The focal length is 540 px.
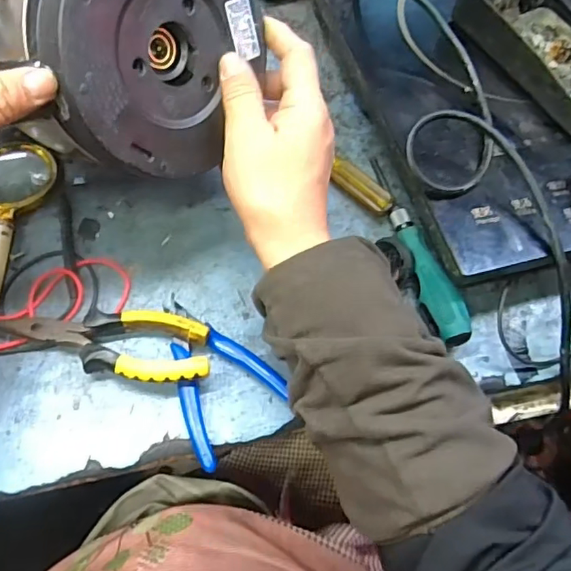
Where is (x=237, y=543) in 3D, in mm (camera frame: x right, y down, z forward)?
(-36, 185, 397)

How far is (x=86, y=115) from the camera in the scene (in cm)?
28.7

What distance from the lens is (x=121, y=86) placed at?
11.82 inches

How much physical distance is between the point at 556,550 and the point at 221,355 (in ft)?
0.769

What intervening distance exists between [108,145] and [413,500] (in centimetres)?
26.7

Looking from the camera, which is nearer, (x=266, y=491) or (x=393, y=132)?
(x=393, y=132)

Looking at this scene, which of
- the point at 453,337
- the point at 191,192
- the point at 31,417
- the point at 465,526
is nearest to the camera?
the point at 465,526

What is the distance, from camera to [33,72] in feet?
0.890

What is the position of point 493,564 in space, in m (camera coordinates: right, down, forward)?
(0.112, 0.151, 0.311)

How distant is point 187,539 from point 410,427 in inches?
7.24

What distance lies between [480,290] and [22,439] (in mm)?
368

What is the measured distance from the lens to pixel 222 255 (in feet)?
1.447

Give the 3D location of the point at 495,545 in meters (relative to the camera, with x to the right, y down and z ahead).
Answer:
(0.114, 0.142, 0.314)

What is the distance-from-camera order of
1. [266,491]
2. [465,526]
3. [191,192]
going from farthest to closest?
1. [266,491]
2. [191,192]
3. [465,526]

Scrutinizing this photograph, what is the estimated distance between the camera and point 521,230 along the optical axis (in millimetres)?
411

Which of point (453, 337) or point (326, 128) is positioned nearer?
point (326, 128)

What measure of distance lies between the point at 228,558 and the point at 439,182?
308 millimetres

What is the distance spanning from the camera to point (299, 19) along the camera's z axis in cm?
56.7

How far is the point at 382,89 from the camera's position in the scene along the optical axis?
1.450 feet

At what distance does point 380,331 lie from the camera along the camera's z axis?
324 mm

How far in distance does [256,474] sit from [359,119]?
42.7cm

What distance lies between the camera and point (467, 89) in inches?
17.97

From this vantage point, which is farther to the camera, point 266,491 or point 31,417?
point 266,491
